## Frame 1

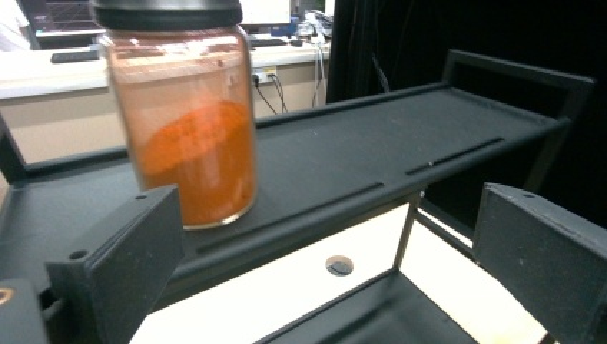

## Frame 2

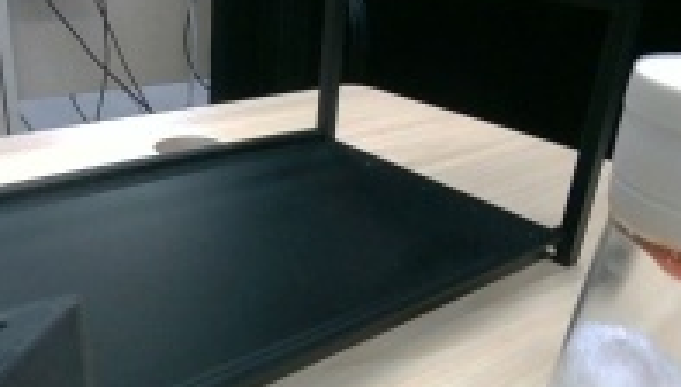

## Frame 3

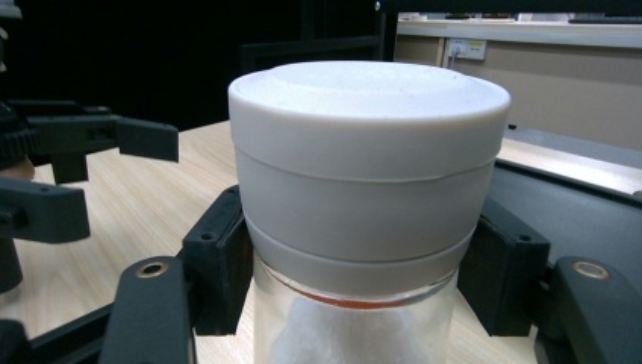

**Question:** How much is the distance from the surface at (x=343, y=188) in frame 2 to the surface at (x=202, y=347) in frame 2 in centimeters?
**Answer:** They're about 18.0cm apart.

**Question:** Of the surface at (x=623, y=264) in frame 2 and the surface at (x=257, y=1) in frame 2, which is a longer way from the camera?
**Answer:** The surface at (x=257, y=1) in frame 2.

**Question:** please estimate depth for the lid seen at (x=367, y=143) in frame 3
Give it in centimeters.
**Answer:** 4.9cm or so.

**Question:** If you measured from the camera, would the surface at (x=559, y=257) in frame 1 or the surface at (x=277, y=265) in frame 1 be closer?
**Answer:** The surface at (x=559, y=257) in frame 1 is nearer the lens.

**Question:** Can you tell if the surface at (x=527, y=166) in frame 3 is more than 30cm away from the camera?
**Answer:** Yes

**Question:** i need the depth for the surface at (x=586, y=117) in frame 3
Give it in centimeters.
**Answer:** The surface at (x=586, y=117) in frame 3 sits about 133.4cm away.

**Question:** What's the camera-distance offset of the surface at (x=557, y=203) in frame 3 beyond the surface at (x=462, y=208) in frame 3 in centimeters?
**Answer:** My estimate is 26.3cm.

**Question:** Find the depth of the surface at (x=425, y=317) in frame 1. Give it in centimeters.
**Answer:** Roughly 46.5cm.

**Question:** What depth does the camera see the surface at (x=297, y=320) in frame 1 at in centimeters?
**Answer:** Its depth is about 45.0cm.

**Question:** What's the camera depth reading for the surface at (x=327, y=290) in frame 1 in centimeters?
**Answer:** Looks like 50.8cm.

